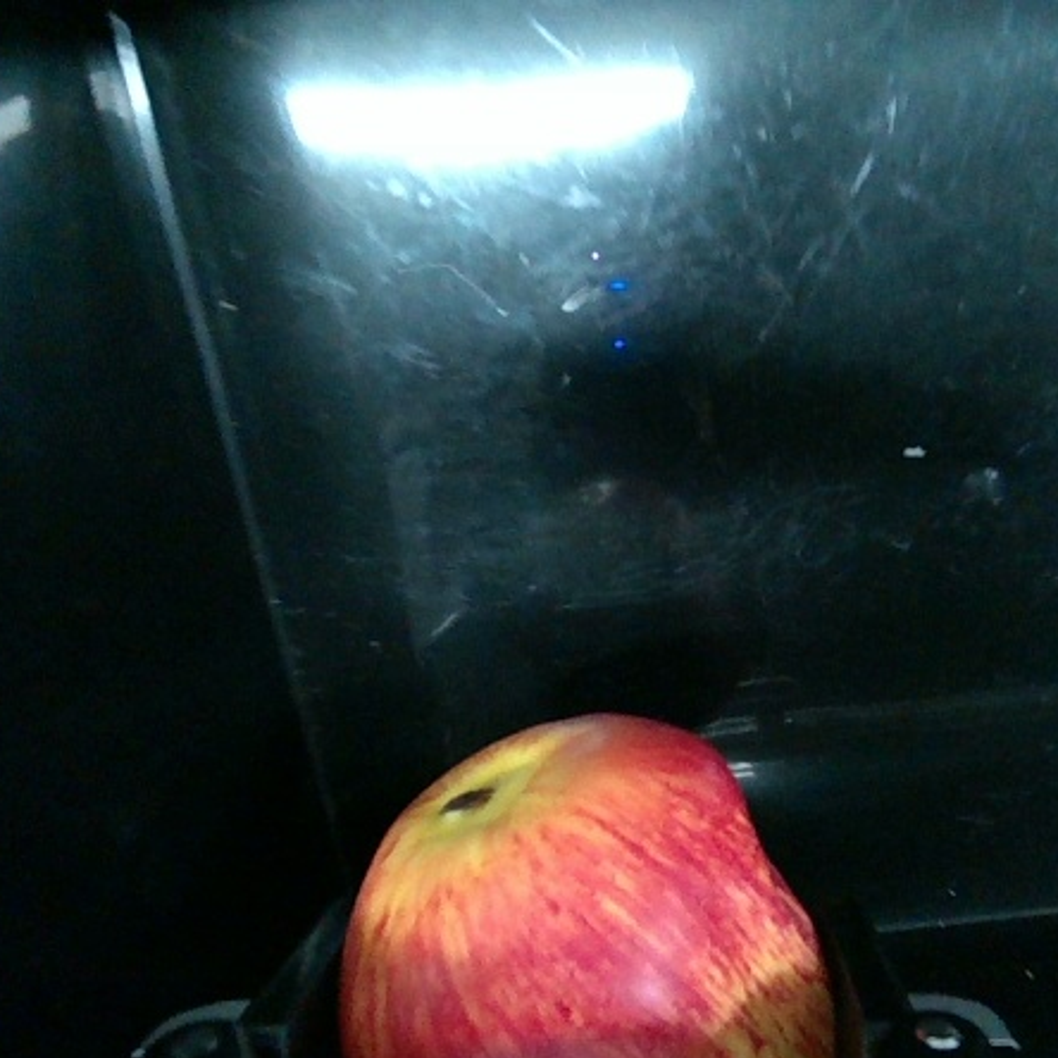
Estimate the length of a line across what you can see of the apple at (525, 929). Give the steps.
Actual span ≈ 6.3 cm
Opposite edges: (349, 929), (816, 929)
Span in pixels = 816 - 349 = 467 px
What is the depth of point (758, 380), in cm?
18.0
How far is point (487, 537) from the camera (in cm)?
18.9
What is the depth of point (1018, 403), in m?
0.182
